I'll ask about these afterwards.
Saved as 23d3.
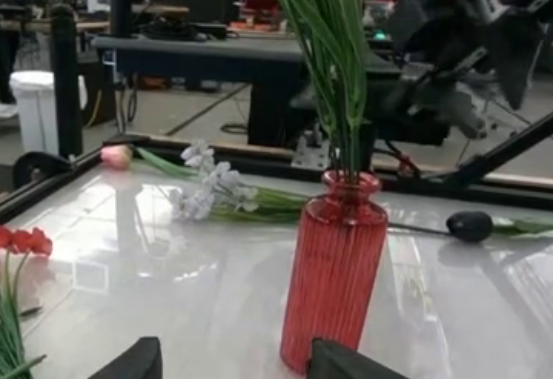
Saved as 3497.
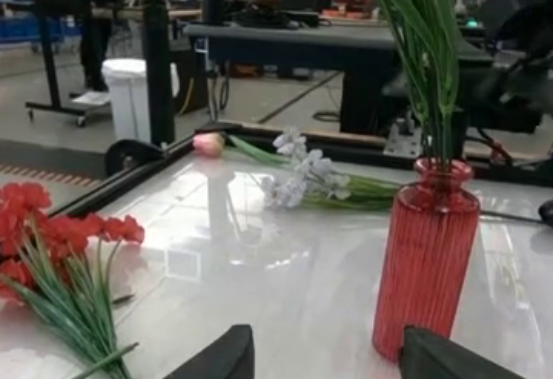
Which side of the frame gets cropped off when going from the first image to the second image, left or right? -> Right
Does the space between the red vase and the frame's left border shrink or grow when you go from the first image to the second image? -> Grow
